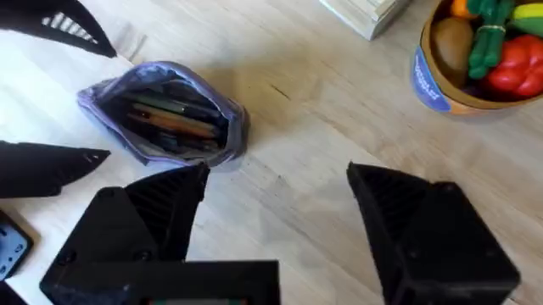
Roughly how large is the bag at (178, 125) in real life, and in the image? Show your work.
Actual span ≈ 15.7 cm
Edges: (113, 79), (227, 160)
Span in pixels = √((227 − 113)² + (160 − 79)²) = 140 px
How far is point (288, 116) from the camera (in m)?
0.41
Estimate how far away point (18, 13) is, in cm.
22.7
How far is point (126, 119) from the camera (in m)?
0.39
